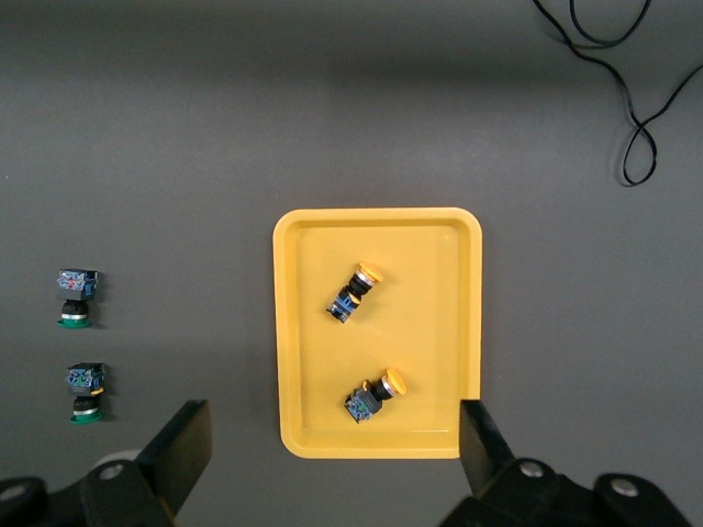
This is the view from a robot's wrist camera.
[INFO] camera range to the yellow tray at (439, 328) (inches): 22.7
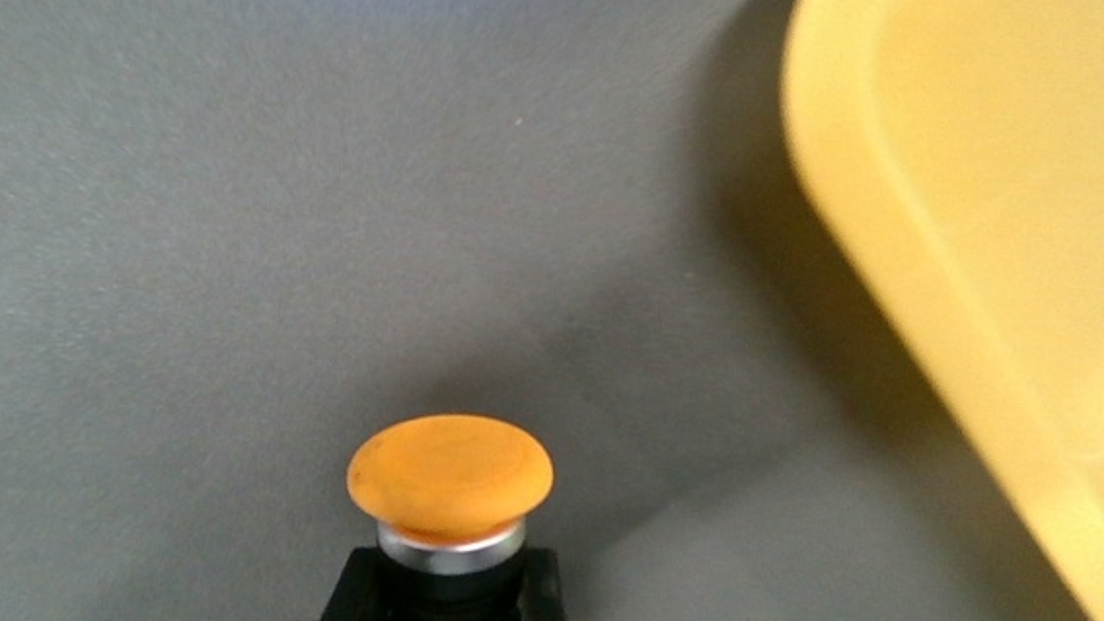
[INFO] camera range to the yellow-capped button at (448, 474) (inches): 5.5
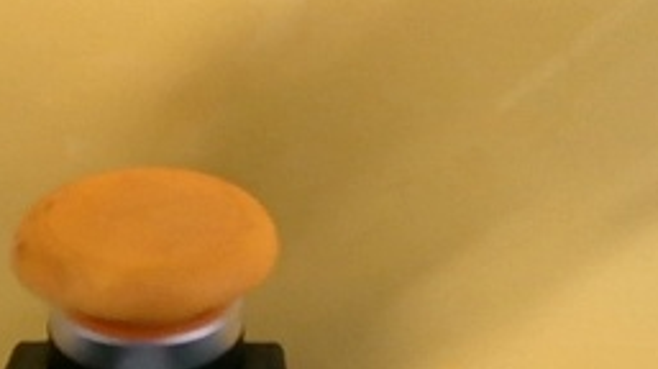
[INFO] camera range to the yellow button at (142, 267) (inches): 5.4
